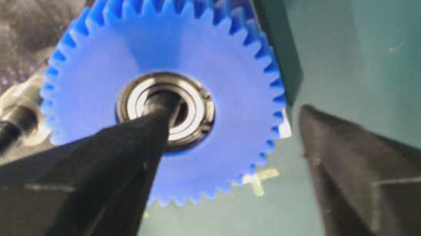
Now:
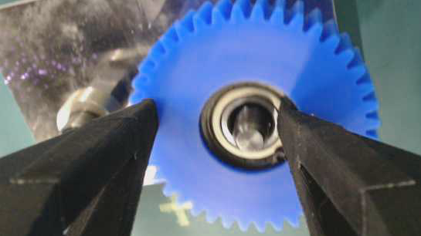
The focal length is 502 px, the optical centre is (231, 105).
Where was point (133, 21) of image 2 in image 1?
[60, 16]
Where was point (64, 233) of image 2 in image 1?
on the gripper
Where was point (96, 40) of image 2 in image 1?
[28, 37]
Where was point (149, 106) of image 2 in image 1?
moved
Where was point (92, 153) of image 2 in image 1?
on the gripper
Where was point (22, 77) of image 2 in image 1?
out of view
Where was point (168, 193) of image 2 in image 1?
hidden
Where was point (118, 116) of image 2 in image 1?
moved
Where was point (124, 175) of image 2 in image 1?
on the gripper
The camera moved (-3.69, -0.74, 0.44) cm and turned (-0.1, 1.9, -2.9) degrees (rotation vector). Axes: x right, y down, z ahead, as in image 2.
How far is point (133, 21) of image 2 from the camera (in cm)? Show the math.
Match in image 1: (60, 16)
Lens distortion: small
Without the rotation = (60, 16) rotated by (0.1, -1.9, 2.9) degrees = (46, 5)
Parallax in x = 46 - 133 = -87 px
Pixels from centre = 46 - 231 = -185 px
Depth = (focal length · move right - pixels from centre · move ahead) / parallax = (502 · (-3.69) - (-185) · 0.44) / (-87) = (-1852.38 - (-81.4)) / (-87) = -1770.98 / (-87) = 20.4 cm
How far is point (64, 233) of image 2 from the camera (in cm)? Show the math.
Match in image 1: it moves with the camera, so can't triangulate
Estimated depth ≈ 8.6 cm
